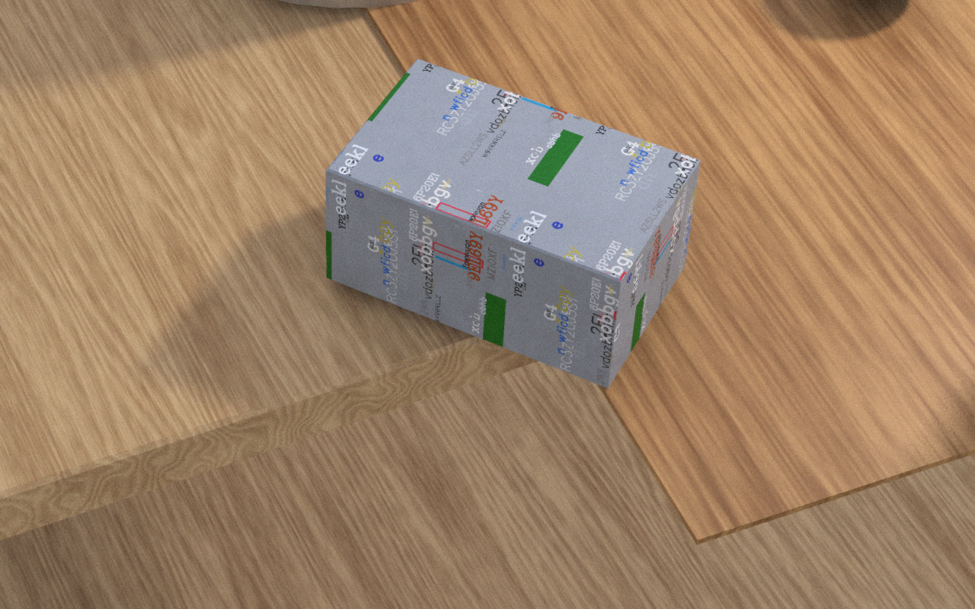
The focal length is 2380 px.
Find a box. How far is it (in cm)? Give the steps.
Location: (509, 220)
Edges: (341, 151), (674, 282)
Apparent size = √((674 − 341)² + (282 − 151)²) = 358 px
True size ≈ 14.3 cm
Distance from the camera = focal length × true size ÷ apparent size = 2380 × 14.3 ÷ 358 = 95.1 cm
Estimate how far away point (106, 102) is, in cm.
102.3
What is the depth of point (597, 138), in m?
0.927
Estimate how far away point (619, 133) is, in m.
0.930
